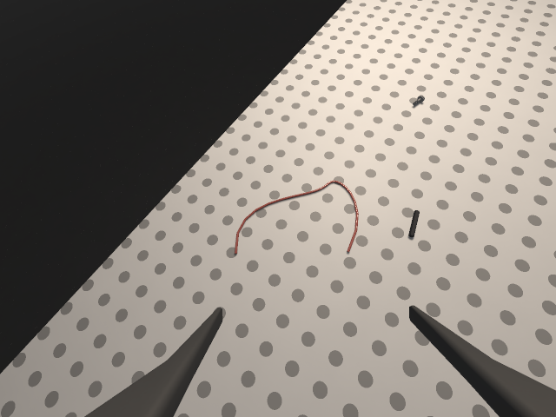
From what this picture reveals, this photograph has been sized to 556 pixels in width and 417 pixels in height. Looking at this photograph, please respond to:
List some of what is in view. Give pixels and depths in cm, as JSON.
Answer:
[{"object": "bolt", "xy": [419, 100], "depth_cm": 47.8}]

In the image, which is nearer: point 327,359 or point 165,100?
point 327,359

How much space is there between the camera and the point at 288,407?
0.968 feet

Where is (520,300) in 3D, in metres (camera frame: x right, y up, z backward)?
(0.293, -0.111, -0.324)

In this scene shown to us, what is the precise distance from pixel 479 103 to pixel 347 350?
472 mm

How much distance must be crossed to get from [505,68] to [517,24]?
0.497 feet

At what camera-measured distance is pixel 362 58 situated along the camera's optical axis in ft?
1.828

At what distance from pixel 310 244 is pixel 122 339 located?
27.3 centimetres

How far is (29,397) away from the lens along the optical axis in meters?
0.322

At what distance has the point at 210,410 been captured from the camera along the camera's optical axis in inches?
11.81

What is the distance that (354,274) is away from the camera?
0.355 meters

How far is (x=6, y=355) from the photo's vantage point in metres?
0.928

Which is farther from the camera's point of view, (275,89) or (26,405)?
(275,89)

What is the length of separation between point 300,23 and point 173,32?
842mm

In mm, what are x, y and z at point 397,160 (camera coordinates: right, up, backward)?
(193, 78, -433)

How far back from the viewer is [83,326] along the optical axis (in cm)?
35.5

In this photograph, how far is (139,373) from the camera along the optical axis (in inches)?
12.74

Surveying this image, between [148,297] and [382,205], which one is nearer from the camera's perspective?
[148,297]
